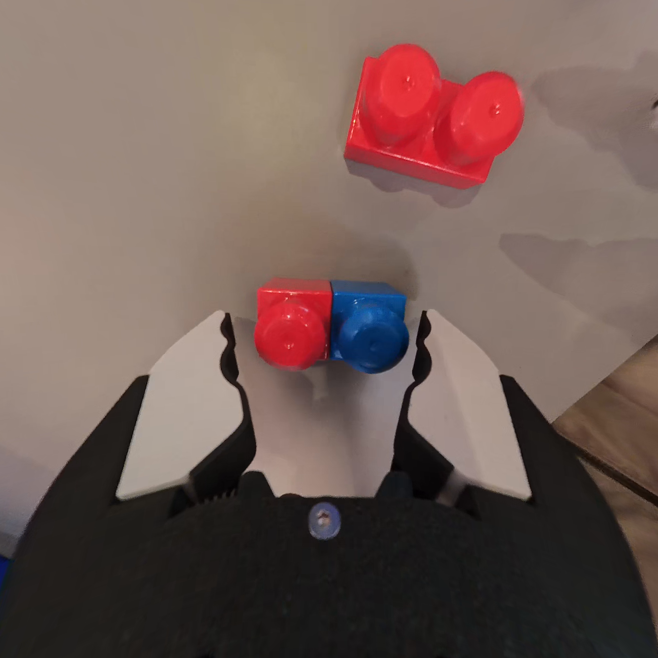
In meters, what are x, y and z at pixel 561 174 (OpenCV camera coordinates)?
(0.116, -0.077, 0.138)

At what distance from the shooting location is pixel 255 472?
0.059 metres

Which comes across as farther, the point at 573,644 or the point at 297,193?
the point at 297,193

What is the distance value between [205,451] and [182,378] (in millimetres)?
29

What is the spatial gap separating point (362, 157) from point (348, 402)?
0.134 meters

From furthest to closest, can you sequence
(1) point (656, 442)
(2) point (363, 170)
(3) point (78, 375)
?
(1) point (656, 442) → (3) point (78, 375) → (2) point (363, 170)

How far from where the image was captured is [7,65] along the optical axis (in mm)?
120

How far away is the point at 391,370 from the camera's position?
16.8 centimetres

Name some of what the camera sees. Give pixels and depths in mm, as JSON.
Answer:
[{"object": "small red block", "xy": [292, 320], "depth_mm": 98}]

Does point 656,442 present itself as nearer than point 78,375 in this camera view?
No

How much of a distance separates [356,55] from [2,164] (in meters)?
0.172

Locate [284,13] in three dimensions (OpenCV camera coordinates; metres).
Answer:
(-0.019, -0.133, 0.117)

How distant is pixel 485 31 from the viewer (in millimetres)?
120

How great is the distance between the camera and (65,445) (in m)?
0.178

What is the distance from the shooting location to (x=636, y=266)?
0.498ft

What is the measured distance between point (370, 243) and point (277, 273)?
0.052m

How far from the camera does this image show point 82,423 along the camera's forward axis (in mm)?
174

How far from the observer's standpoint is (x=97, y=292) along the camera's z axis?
0.150 metres
